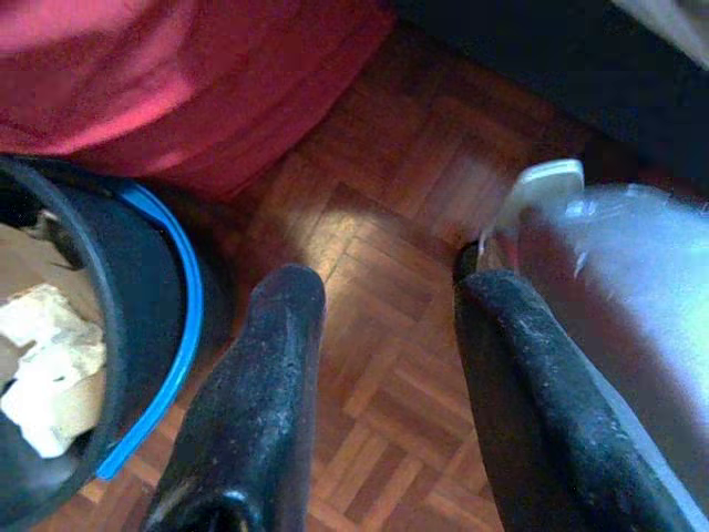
Operator: Is the wooden floor @ <377, 177> more remote from the camera than the spot at <238, 103>?
Robot: yes
Operator: Determine the distance from the wooden floor @ <377, 177> to the spot at <60, 263>.
Robot: 13.7 inches
Operator: Give me the direct distance from the spot at <409, 169> to the spot at <670, 28>.
Robot: 12.1 inches
Operator: The spot at <139, 27> and the spot at <238, 103>: distance?
Robot: 5.0 inches
Operator: Need to know the nearer one: the spot at <60, 263> or the spot at <409, 169>.
Robot: the spot at <60, 263>
Operator: Is it the case that the spot at <103, 139> is closer to the camera than the spot at <670, 28>?
Robot: no
Operator: The spot at <139, 27> and the spot at <248, 336>: which of them is farther from the lens?
Robot: the spot at <139, 27>
Operator: In three-dimensional space, how far apart are the spot at <103, 139> and the spot at <248, 336>?
Robot: 12.7 inches
